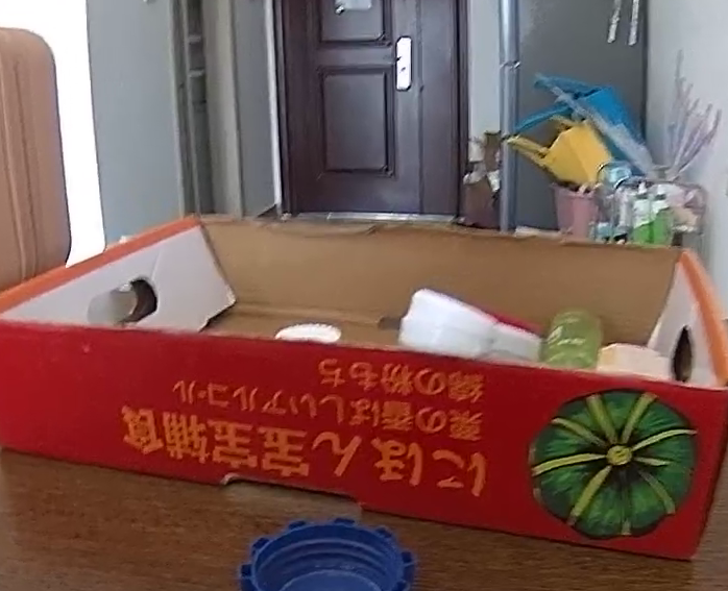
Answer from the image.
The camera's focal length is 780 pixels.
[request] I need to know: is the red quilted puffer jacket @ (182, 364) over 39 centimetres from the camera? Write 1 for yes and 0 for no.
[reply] no red quilted puffer jacket visible
